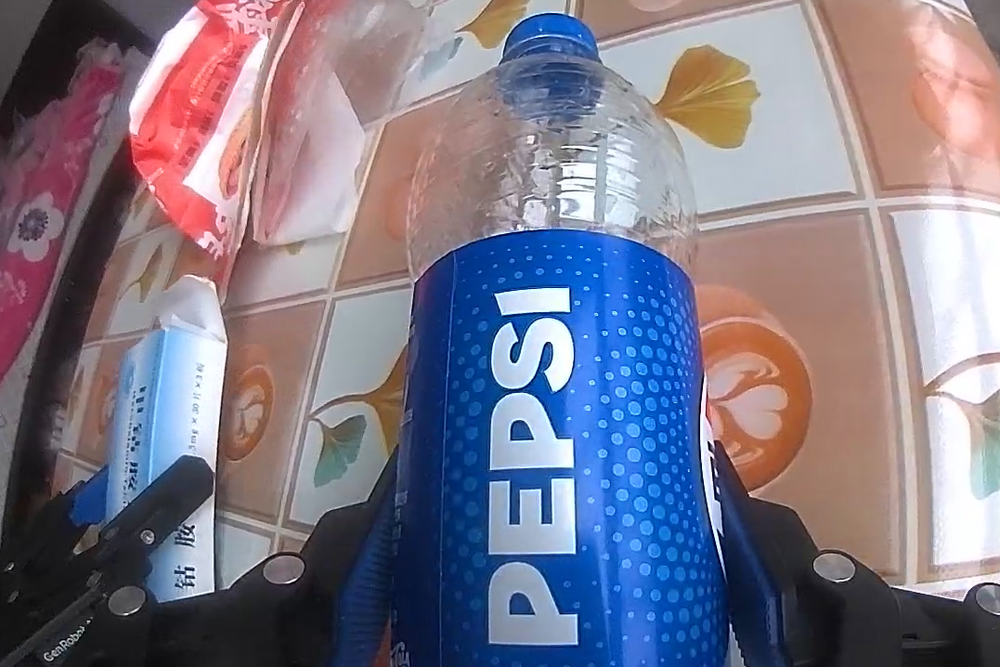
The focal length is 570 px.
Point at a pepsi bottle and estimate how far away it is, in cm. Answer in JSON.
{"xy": [551, 451], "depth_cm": 7.7}
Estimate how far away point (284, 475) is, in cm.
18.5
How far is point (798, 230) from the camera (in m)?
0.140
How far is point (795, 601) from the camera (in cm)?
6.9
